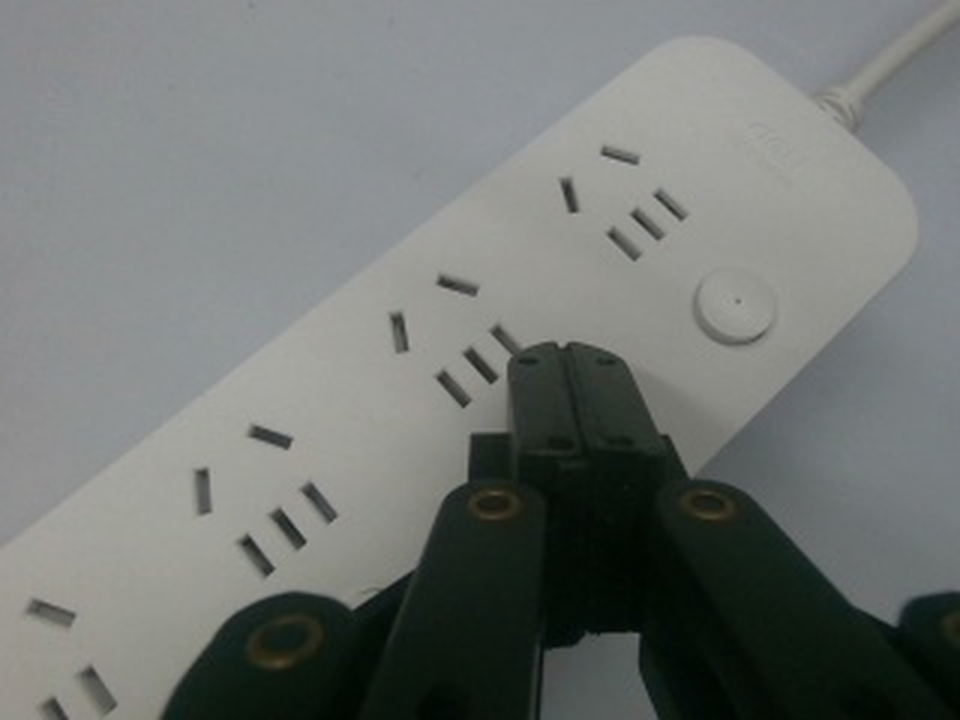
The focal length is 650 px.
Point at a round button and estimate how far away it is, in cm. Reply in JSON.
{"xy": [733, 307], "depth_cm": 11.6}
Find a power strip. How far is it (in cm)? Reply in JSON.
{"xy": [352, 406], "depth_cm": 11.1}
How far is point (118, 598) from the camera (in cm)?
10.2
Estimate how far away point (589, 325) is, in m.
0.12
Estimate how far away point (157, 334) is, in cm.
14.7
